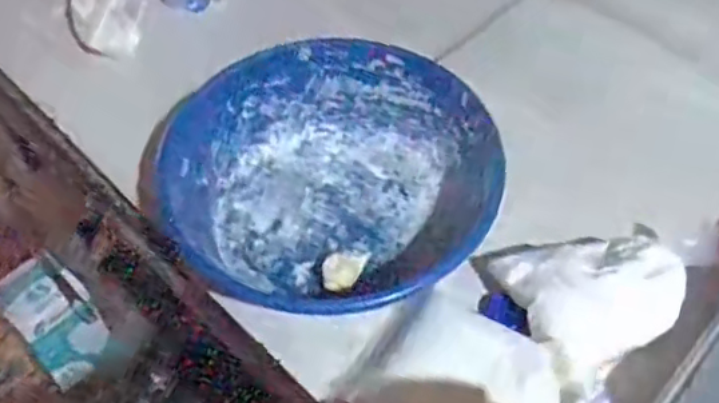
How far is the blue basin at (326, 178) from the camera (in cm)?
62.6
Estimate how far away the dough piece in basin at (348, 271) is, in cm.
59.1
